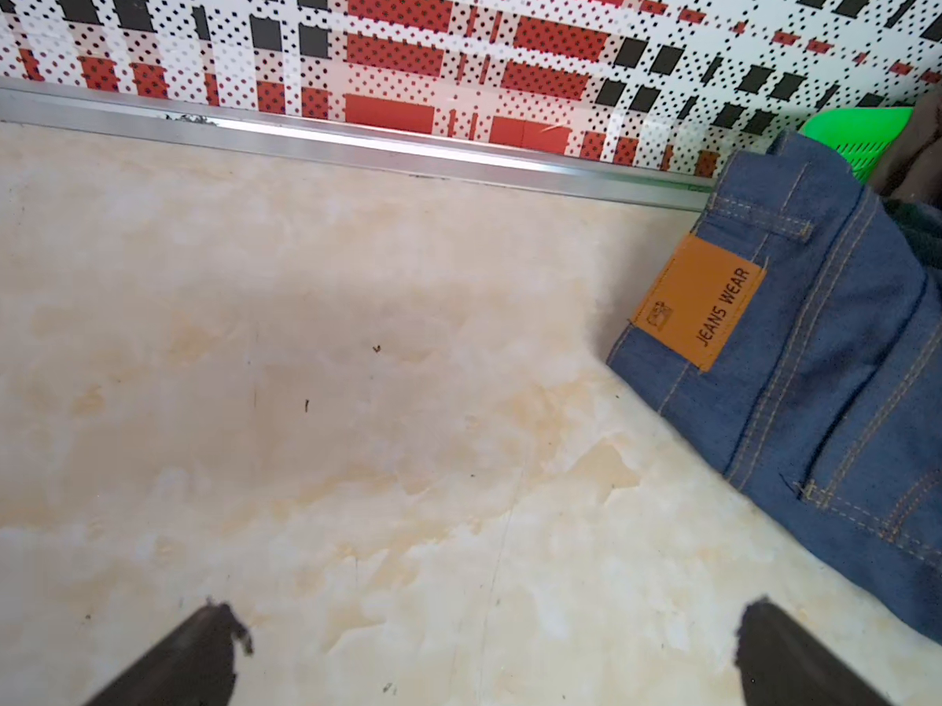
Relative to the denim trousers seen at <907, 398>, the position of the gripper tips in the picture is lower.
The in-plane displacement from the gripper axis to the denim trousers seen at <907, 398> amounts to 20.3 centimetres right and 5.3 centimetres down.
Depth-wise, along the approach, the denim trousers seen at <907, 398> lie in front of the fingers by 15.1 centimetres.
